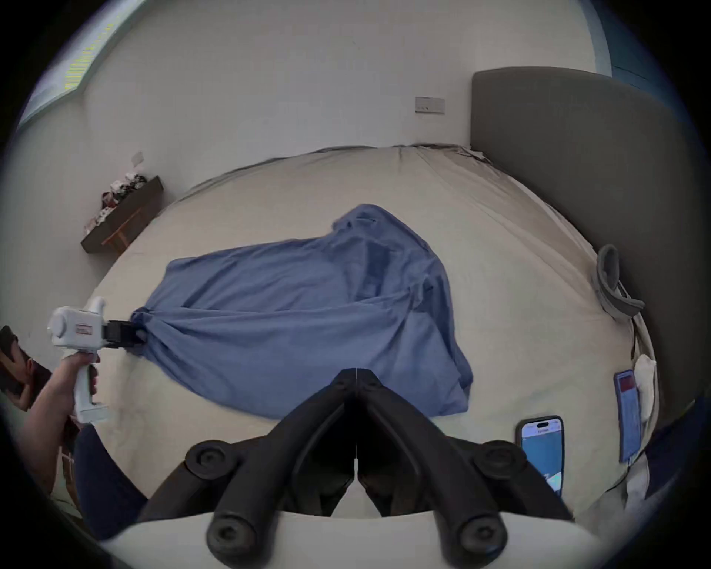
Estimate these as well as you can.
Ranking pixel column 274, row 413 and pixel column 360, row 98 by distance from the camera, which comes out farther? pixel column 360, row 98
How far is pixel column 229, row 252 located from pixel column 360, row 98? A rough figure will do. 107 centimetres
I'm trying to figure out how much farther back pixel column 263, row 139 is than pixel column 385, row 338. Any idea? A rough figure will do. 75 centimetres
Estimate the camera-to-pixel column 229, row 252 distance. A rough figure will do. 43 centimetres
